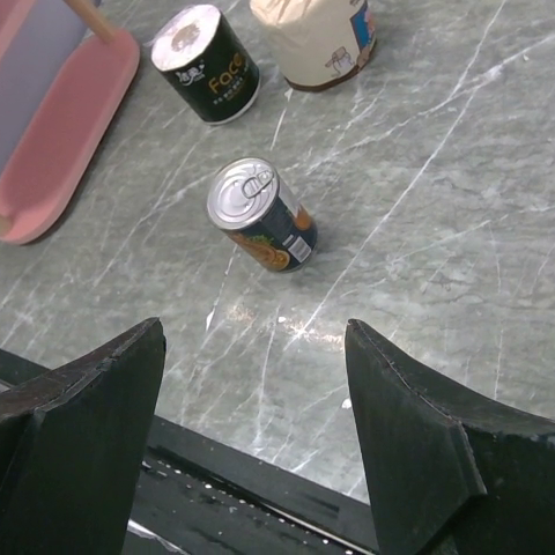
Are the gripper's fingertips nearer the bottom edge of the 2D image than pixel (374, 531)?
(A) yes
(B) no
(B)
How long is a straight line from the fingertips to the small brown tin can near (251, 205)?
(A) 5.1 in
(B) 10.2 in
(B)
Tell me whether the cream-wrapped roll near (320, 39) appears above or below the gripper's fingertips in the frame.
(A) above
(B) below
(A)
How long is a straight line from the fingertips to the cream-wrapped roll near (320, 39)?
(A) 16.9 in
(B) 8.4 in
(A)
